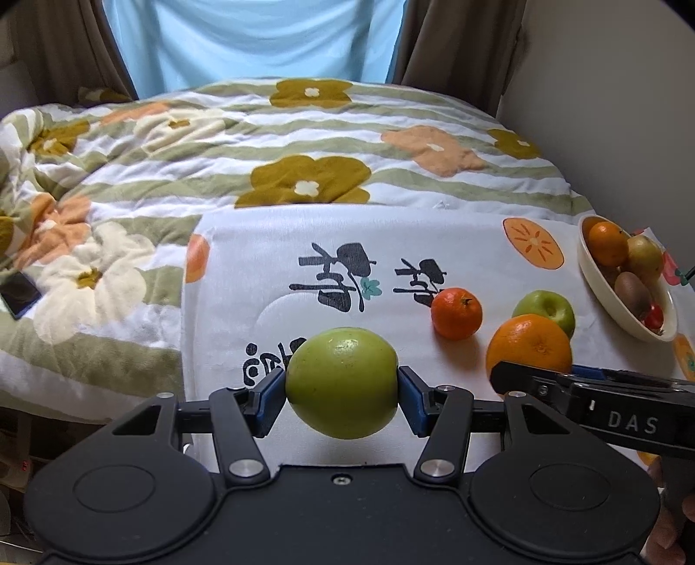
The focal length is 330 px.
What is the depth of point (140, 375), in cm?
37.2
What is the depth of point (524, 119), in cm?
108.8
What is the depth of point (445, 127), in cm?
88.2
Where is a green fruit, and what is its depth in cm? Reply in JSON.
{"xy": [341, 385], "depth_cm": 12.4}
